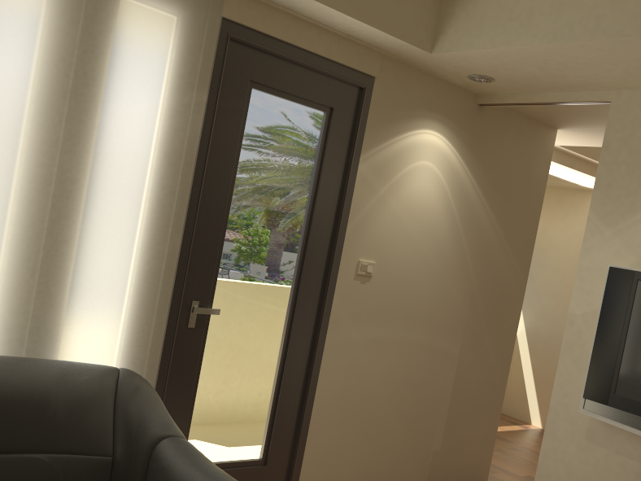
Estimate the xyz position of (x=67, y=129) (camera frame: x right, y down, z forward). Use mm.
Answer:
(-1023, -448, 2919)

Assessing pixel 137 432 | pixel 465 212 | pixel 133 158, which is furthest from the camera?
pixel 465 212

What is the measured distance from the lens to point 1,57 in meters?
2.72

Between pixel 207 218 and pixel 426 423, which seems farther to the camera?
pixel 426 423

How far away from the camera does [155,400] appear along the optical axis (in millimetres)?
2998

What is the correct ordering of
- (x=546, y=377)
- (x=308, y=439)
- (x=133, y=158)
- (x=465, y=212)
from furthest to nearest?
(x=546, y=377) → (x=465, y=212) → (x=308, y=439) → (x=133, y=158)

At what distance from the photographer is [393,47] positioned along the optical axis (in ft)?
12.5

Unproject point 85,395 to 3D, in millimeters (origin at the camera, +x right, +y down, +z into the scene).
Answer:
(-896, 593, 2728)

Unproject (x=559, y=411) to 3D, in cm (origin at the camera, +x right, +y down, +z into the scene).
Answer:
(127, 91, 384)

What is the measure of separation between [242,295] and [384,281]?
96cm

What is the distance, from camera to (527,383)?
764 cm

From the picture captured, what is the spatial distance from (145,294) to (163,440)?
709mm

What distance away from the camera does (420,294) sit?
175 inches

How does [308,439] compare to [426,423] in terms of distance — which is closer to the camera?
[308,439]

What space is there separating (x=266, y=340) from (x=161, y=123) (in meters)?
1.29

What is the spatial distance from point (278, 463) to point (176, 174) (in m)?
1.71

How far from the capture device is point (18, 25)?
2747 mm

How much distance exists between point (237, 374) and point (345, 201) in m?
1.10

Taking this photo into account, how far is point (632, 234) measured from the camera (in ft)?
12.1

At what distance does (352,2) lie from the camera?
3.42 meters

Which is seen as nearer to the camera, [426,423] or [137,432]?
[137,432]

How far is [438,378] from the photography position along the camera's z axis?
468 cm

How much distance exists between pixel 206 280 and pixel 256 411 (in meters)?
0.82
